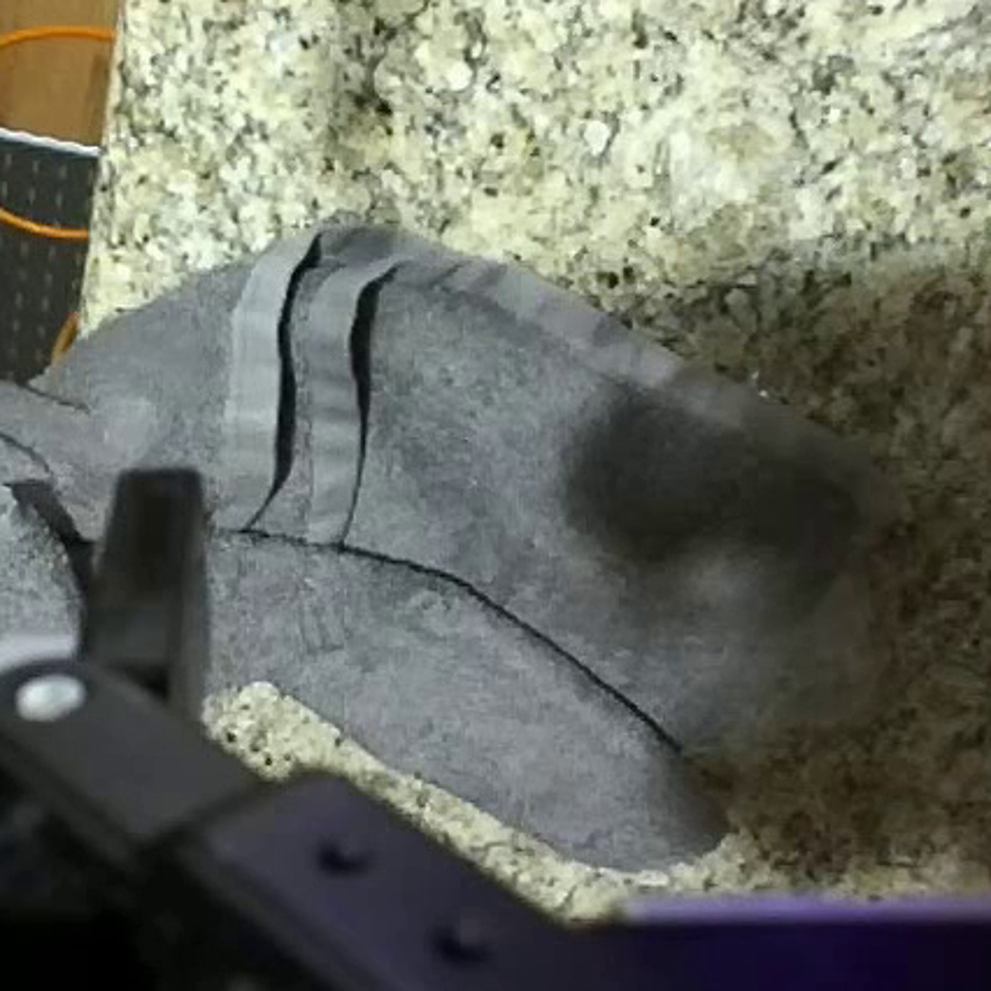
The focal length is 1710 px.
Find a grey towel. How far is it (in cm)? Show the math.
Position in the image: (468, 482)
Opposite edges: (46, 368), (869, 692)
Apparent size = sqrt((869 - 46)^2 + (692 - 368)^2) = 884 px
Real size: about 37.1 cm
Distance = focal length * real size / apparent size = 1710 * 37.1 / 884 = 71.8 cm
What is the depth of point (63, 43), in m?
1.55
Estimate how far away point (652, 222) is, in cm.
63.7
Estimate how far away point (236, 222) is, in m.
0.64
